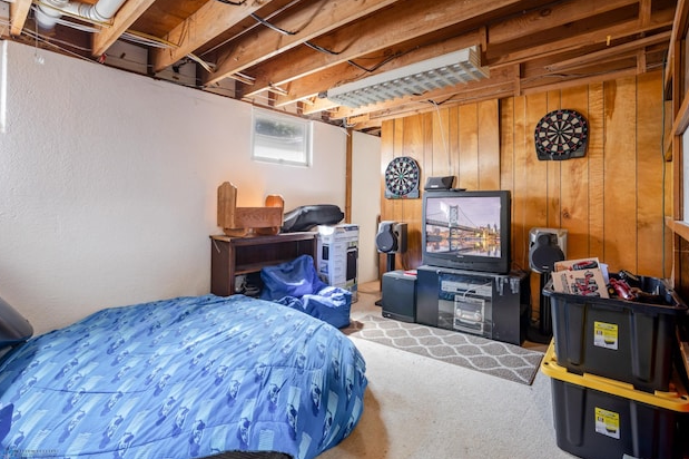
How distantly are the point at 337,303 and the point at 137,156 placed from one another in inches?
87.7

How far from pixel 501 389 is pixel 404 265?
224cm

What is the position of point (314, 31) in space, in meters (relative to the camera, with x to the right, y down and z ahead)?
(-0.20, -1.30, 2.21)

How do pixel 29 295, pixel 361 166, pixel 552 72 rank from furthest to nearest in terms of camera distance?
pixel 361 166
pixel 552 72
pixel 29 295

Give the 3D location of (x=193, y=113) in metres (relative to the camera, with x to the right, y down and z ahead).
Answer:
(-1.47, -1.13, 3.27)

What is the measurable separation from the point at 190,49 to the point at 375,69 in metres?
1.50

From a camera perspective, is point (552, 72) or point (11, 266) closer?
point (11, 266)

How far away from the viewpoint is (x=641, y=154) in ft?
9.62

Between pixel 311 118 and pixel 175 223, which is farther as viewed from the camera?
pixel 311 118

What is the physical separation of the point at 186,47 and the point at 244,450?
2.67 meters

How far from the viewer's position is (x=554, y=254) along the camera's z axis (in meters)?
2.90

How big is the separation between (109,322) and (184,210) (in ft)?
3.83

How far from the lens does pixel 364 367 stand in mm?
2284

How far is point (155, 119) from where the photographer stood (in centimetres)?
302

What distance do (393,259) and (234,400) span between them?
9.69ft

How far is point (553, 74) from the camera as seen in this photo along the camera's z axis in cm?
308

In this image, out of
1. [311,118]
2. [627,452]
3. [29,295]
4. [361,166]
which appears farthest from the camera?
[361,166]

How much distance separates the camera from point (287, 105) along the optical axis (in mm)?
4114

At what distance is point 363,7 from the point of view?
6.36 feet

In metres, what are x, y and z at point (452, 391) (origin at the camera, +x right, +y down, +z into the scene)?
(0.72, 1.08, 2.23)

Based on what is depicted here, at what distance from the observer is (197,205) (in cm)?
334

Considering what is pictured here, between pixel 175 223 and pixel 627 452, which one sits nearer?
pixel 627 452

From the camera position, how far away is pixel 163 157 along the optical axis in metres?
3.07
